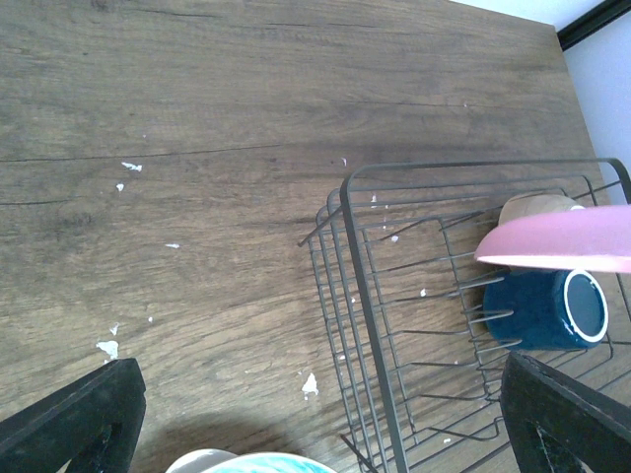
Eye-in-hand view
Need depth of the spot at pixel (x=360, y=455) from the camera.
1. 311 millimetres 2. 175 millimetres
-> 1
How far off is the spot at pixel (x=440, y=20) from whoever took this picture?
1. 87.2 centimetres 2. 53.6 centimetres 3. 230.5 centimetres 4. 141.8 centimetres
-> 2
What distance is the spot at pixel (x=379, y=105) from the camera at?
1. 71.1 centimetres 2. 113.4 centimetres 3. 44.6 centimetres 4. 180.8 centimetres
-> 3
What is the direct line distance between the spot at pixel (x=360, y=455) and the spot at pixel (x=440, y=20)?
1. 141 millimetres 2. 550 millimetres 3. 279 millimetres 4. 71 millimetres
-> 2
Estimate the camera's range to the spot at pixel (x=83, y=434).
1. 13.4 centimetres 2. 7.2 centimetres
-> 2
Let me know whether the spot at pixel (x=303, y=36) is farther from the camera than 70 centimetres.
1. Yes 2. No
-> 2
